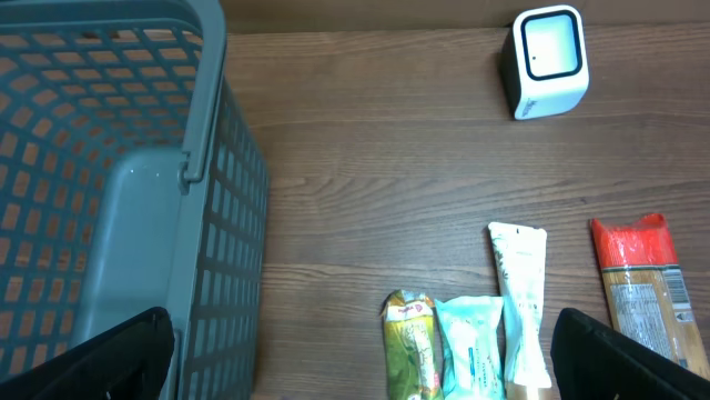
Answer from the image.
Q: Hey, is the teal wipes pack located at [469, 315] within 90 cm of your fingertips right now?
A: yes
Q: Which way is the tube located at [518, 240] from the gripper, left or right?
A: right
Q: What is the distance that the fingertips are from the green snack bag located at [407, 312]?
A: 34.4 cm
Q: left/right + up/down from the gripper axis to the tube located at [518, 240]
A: right 20.4 cm / down 17.2 cm
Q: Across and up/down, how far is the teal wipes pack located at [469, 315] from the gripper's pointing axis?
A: right 13.5 cm / down 23.9 cm
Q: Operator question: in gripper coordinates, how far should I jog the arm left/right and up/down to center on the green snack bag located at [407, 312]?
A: right 5.9 cm / down 22.9 cm
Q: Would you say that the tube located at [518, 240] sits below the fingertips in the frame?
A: no
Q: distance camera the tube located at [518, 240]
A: 45.3 cm
